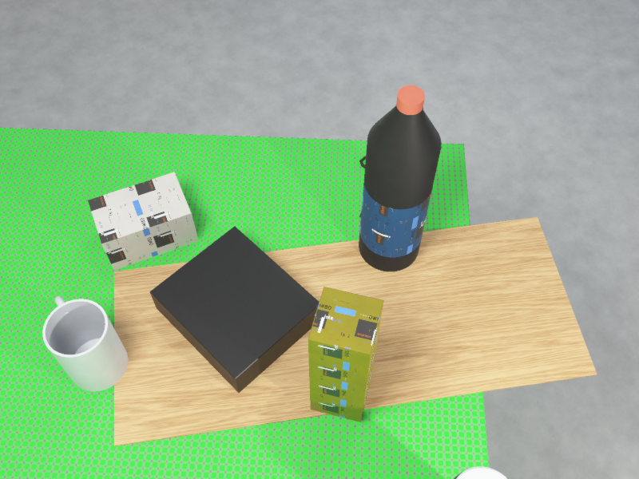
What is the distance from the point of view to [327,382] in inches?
32.86

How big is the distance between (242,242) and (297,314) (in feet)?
0.444

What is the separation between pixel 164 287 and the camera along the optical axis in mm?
968

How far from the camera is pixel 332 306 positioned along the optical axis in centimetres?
77.0

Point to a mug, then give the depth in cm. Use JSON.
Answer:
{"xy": [79, 336], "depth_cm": 95.4}

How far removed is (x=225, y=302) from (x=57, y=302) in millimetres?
209

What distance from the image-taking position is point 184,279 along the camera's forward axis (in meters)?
0.974

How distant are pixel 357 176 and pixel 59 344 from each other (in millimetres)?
498

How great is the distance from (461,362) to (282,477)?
0.276 meters

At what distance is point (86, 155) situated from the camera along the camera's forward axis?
1156mm

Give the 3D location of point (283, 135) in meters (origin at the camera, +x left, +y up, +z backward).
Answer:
(0.105, 0.307, -2.149)

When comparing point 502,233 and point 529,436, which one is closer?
point 502,233

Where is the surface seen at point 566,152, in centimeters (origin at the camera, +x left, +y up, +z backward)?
(-71.7, 25.4, -211.3)

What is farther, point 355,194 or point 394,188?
point 355,194

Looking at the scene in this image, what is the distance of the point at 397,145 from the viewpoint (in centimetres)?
82.9

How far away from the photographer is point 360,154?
45.53 inches

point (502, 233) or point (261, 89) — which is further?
point (261, 89)

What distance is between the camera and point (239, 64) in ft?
7.570
